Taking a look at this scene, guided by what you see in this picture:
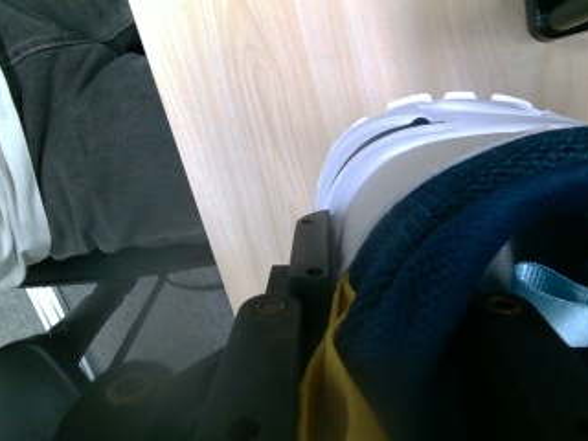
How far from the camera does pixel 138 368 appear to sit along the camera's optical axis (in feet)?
0.221

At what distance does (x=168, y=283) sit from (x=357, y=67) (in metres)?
0.983

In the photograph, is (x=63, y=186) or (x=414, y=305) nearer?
(x=414, y=305)

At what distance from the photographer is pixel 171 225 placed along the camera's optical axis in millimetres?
439

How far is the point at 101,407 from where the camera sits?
60 mm

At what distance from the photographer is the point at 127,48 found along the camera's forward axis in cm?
43.4

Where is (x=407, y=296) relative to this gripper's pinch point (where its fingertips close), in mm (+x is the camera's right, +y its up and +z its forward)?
(2, -7, -43)

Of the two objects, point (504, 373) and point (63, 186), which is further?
point (63, 186)

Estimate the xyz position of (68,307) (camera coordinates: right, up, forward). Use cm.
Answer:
(-66.2, -25.8, 123.4)

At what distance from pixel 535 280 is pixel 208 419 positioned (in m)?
0.075

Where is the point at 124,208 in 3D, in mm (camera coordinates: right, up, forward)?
(-170, 12, 416)

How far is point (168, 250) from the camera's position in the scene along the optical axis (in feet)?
1.631

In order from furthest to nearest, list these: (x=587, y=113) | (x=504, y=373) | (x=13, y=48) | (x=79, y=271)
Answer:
1. (x=79, y=271)
2. (x=13, y=48)
3. (x=587, y=113)
4. (x=504, y=373)

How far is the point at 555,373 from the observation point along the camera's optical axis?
0.176 feet

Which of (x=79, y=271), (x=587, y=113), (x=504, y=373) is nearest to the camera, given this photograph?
(x=504, y=373)

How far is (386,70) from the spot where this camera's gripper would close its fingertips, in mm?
183

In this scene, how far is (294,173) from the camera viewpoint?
0.940 ft

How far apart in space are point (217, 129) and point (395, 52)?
13.2 centimetres

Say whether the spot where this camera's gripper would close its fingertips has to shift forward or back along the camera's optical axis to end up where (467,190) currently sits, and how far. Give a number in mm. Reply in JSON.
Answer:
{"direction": "back", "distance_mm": 39}

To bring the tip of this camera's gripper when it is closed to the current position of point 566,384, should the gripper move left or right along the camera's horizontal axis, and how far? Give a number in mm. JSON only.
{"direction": "right", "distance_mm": 20}

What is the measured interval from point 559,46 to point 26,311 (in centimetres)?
146.8

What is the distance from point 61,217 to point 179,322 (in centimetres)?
79.4

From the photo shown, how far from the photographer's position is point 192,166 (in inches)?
11.82

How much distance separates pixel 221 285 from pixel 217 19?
892 millimetres

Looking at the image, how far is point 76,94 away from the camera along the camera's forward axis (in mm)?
394

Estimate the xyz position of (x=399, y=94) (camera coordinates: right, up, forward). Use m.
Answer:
(0.070, 0.083, 0.258)

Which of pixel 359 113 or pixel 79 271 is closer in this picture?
pixel 359 113
